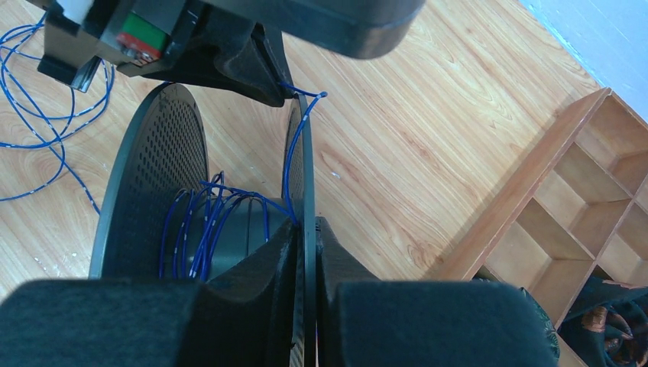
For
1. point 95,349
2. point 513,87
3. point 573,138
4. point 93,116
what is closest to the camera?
point 95,349

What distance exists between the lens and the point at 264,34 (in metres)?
0.127

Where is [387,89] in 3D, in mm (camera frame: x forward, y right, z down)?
(357, 73, -100)

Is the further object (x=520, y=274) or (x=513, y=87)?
(x=513, y=87)

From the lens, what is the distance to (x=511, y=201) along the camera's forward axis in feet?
1.033

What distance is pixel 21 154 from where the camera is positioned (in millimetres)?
273

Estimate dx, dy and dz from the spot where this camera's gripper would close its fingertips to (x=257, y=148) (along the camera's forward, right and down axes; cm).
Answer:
(16.5, -5.4, -5.1)

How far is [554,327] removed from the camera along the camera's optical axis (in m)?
0.277

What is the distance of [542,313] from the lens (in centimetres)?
25.6

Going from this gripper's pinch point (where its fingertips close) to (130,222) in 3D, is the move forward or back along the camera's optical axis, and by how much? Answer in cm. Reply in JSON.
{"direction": "back", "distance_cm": 3.0}

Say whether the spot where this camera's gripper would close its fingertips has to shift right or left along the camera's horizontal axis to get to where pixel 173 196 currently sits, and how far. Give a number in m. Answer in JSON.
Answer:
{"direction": "left", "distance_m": 0.064}

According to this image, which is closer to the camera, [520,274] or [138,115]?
[138,115]

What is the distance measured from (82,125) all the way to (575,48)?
1.857 ft

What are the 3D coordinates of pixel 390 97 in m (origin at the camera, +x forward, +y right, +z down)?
(0.355, 0.075, -0.091)

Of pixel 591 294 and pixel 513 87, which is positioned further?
pixel 513 87

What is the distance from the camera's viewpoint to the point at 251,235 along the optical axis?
0.165m

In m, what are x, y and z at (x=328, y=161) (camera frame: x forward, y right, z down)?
(0.325, 0.008, -0.019)

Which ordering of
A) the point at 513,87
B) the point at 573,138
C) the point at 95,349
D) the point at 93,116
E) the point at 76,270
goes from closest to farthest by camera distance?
1. the point at 95,349
2. the point at 76,270
3. the point at 93,116
4. the point at 573,138
5. the point at 513,87

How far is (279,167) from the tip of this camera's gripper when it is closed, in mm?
171

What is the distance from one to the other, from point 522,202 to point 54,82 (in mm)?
438

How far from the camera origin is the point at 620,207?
1.073 ft

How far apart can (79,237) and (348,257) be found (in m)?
0.269

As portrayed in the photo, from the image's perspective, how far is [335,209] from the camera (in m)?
0.315

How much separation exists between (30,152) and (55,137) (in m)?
0.022

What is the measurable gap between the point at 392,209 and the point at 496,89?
20.2 centimetres

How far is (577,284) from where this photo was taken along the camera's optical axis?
0.964 feet

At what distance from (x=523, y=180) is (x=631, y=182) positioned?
12.5cm
